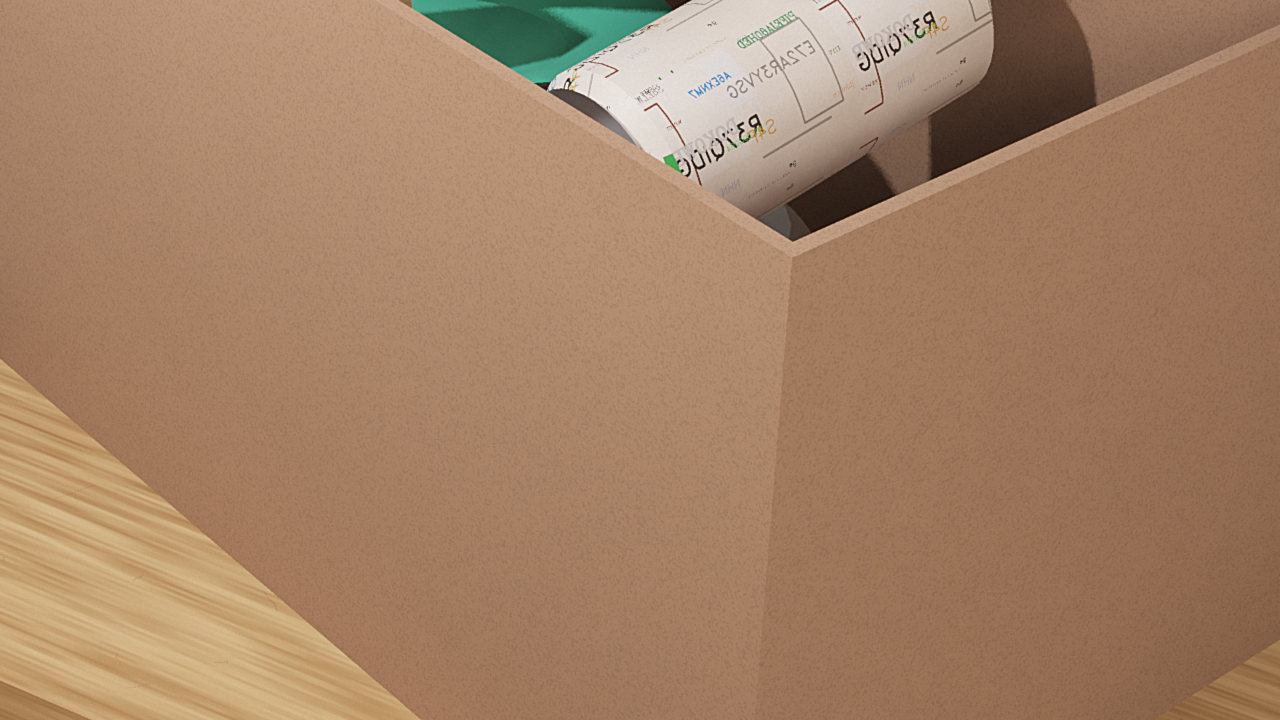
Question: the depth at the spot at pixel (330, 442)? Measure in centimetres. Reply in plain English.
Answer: The camera is separated from the spot at pixel (330, 442) by 79.5 centimeters.

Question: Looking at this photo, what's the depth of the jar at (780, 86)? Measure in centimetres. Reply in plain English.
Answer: Along the camera's viewing axis, the jar at (780, 86) is 80.8 centimeters out.

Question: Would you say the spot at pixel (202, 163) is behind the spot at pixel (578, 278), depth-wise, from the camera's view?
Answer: Yes.

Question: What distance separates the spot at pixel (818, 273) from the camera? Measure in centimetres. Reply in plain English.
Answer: The image puts the spot at pixel (818, 273) at a depth of 61.8 centimeters.

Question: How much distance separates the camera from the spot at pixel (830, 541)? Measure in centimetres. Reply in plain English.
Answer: From the lens, the spot at pixel (830, 541) is about 66.9 centimeters away.

